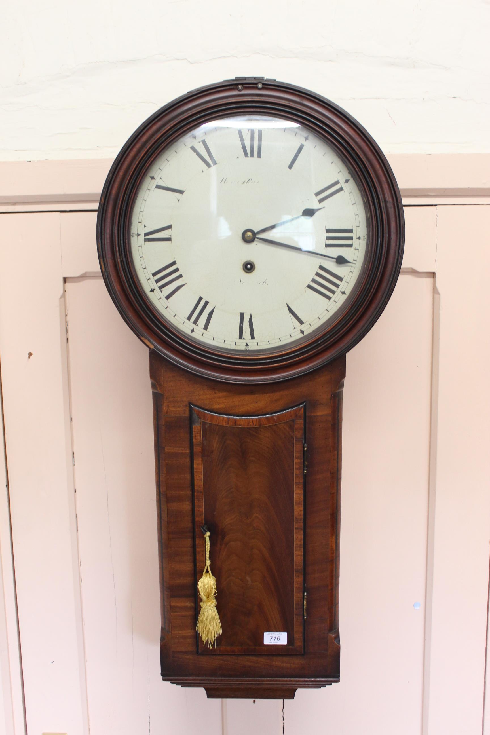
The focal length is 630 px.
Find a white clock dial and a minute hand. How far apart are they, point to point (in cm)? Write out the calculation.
White clock dial: pixel (247, 234), depth ≈ 98.8 cm
Minute hand: pixel (306, 252), depth ≈ 99.4 cm
Difference across the image ≈ 9.7 cm
Depth difference = 99.4 - 98.8 = 0.6 cm
Distance = sqrt(difference across the image^2 + depth difference^2) = sqrt(9.7^2 + 0.6^2) = 9.7 cm
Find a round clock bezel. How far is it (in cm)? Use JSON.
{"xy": [335, 137], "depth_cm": 96.5}
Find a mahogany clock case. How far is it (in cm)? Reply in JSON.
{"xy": [251, 426], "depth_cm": 100.6}
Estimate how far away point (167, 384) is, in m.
1.014
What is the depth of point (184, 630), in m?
1.065
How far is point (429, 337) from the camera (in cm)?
123.1
